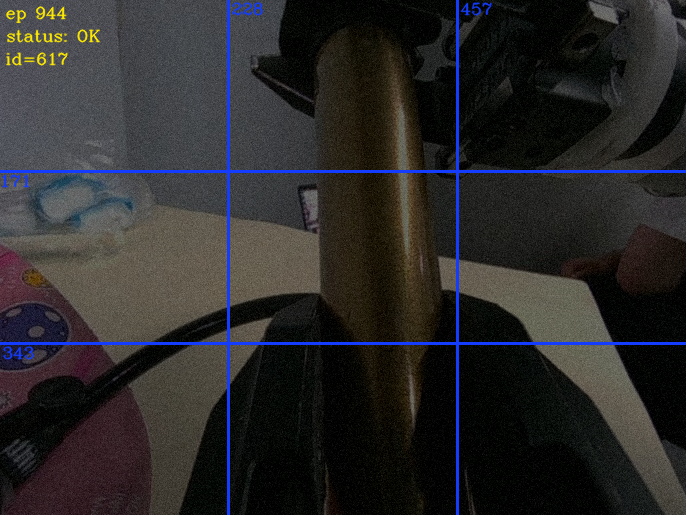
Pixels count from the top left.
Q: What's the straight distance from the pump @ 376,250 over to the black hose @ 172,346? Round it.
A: 0.10 m.
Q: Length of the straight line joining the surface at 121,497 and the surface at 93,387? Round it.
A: 0.03 m.
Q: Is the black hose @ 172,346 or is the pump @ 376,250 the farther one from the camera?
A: The black hose.
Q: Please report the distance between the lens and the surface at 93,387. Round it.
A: 0.14 m.
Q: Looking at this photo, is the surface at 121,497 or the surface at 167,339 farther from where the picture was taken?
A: The surface at 167,339.
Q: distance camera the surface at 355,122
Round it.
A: 0.10 m.
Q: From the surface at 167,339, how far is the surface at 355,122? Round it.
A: 0.10 m.
